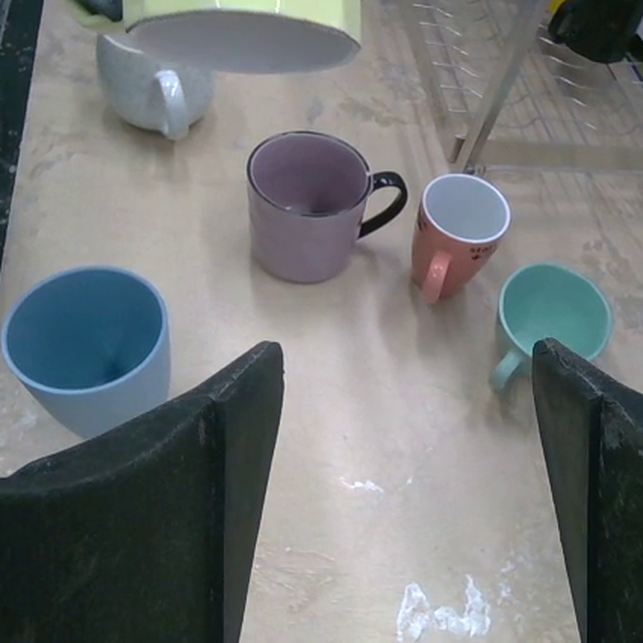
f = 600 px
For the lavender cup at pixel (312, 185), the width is 0.113 m.
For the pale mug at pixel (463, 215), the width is 0.062 m.
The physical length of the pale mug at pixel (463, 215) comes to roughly 0.100 m.
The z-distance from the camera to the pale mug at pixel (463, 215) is 0.471 m.
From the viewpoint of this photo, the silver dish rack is 0.730 m away.
